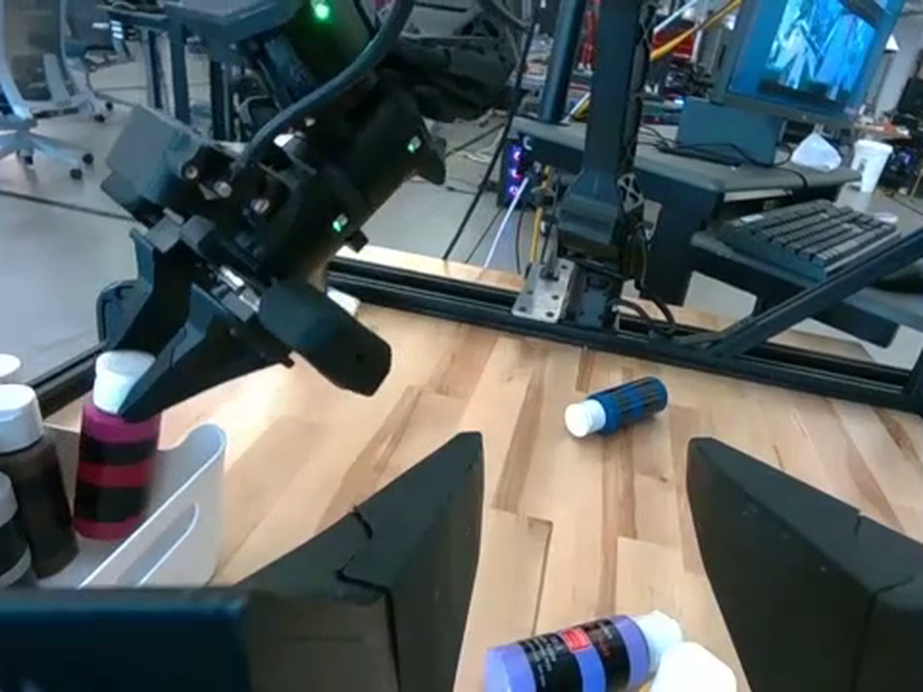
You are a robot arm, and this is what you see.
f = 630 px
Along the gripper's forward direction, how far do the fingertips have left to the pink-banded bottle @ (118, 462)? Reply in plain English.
Only counting the approach direction, the pink-banded bottle @ (118, 462) is forward of the fingertip plane by 16.8 centimeters.
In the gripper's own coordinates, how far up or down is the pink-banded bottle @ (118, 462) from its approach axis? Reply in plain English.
The up/down offset of the pink-banded bottle @ (118, 462) from the tool axis, in the gripper's frame, is 9.8 centimeters down.
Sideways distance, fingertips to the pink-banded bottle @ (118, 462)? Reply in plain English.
The sideways correction needed to align the end effector with the pink-banded bottle @ (118, 462) is 21.2 centimeters left.
